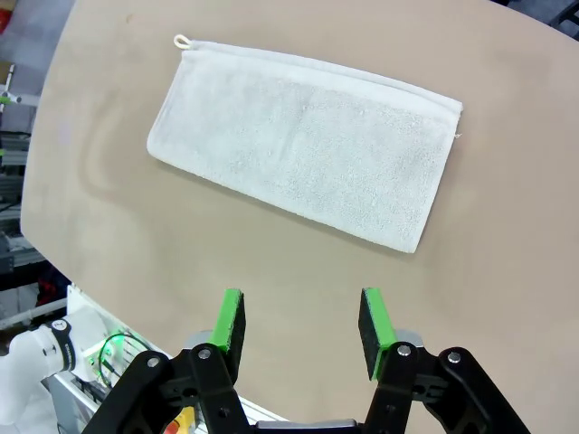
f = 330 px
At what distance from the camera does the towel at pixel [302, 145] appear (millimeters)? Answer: Estimated at 358 mm.
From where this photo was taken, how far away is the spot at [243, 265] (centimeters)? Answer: About 39.5 cm.
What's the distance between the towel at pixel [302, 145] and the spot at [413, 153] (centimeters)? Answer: Around 12.2 cm.
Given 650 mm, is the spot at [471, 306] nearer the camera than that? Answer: yes
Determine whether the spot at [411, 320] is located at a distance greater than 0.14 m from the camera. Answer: yes
